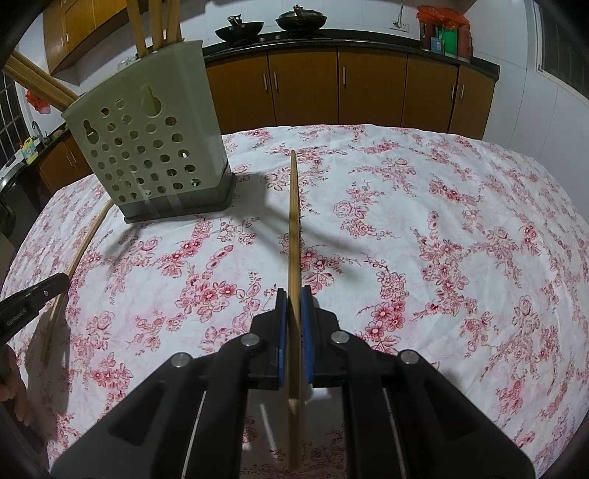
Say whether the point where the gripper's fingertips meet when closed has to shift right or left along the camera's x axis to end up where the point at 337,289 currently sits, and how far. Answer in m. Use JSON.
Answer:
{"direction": "right", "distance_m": 0.026}

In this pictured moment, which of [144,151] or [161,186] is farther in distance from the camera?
[161,186]

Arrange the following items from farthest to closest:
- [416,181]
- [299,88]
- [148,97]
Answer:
[299,88] → [416,181] → [148,97]

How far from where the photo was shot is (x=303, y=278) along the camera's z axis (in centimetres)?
14.3

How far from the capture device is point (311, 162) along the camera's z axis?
0.232m

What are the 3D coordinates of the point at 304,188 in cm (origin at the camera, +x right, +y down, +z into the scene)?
(1.0, -4.7, 20.3)

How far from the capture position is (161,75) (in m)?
0.097

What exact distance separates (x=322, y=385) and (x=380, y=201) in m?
0.162

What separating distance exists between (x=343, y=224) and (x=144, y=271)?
165mm

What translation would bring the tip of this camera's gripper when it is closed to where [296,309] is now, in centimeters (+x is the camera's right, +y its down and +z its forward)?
(0.0, 0.0, -1.4)

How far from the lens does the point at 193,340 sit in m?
0.119

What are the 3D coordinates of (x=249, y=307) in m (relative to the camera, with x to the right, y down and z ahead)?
(-0.027, 0.041, 0.132)

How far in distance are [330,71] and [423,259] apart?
1280 millimetres

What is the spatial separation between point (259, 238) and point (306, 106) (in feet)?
4.187

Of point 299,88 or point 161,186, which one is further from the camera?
point 299,88

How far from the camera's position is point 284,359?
2.72 inches

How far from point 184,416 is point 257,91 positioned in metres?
1.397

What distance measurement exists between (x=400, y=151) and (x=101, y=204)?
41.4cm

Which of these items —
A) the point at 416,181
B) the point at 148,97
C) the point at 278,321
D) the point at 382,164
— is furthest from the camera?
the point at 382,164

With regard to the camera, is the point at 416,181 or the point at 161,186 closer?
the point at 161,186

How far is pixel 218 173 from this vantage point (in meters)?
0.178

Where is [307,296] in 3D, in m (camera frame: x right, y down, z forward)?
(0.007, 0.027, 0.106)

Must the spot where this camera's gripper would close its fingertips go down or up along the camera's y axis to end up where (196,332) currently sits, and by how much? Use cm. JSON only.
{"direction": "down", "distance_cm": 2.0}

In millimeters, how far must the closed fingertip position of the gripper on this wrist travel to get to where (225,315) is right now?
43

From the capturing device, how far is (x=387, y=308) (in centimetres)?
12.3

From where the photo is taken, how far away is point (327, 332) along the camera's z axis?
0.081 meters

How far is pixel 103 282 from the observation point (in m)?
0.150
